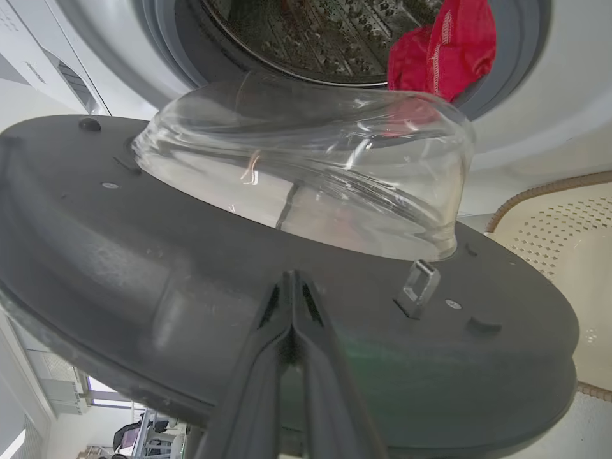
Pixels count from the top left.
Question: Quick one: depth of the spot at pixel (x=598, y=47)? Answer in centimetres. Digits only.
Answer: 22.7

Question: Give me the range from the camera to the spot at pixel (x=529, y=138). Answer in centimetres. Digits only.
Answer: 35.6

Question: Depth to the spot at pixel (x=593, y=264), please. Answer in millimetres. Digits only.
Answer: 416

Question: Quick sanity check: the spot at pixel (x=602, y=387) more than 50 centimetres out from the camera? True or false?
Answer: false

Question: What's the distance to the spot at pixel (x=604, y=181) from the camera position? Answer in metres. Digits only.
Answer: 0.391

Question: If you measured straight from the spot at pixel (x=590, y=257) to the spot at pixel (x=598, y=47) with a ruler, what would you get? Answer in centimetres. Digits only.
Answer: 29.7

